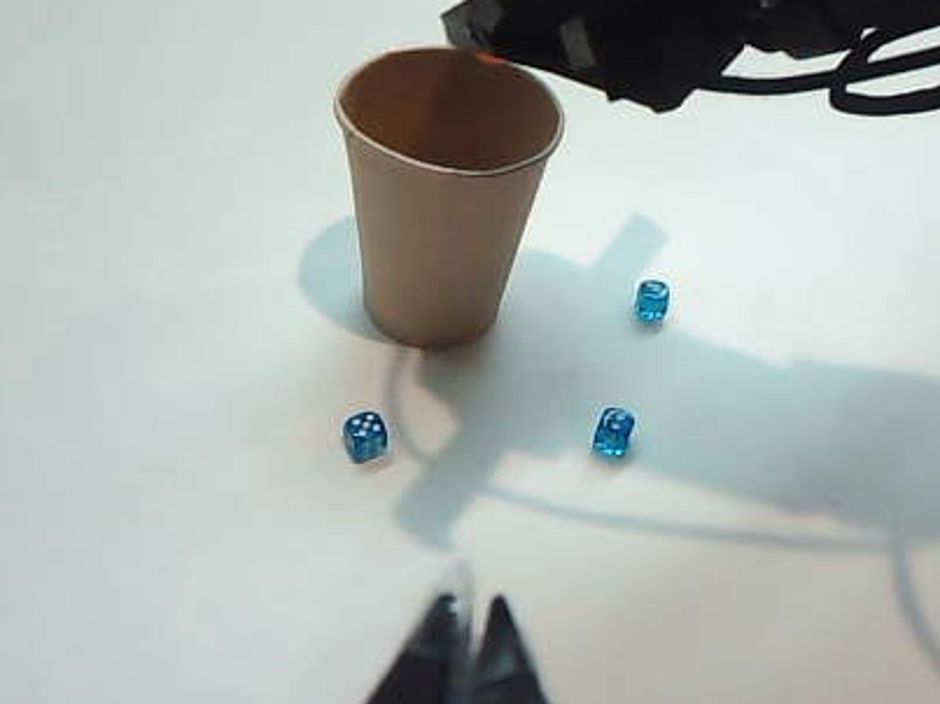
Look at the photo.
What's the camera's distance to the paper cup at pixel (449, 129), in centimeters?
39.4 cm
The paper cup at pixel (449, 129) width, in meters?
0.063 m
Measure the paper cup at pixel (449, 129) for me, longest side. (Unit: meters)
0.107 m
